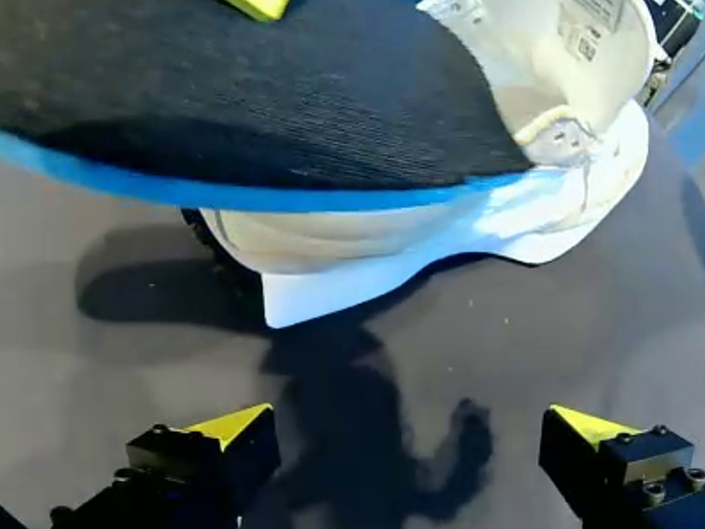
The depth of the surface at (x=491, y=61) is fifteen centimetres.
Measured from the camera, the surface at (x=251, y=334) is nineteen centimetres away.
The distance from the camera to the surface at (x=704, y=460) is fifteen centimetres.
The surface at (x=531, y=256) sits twenty centimetres from the camera.
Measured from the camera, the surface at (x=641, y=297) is twenty centimetres away.
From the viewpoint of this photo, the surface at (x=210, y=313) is nineteen centimetres away.
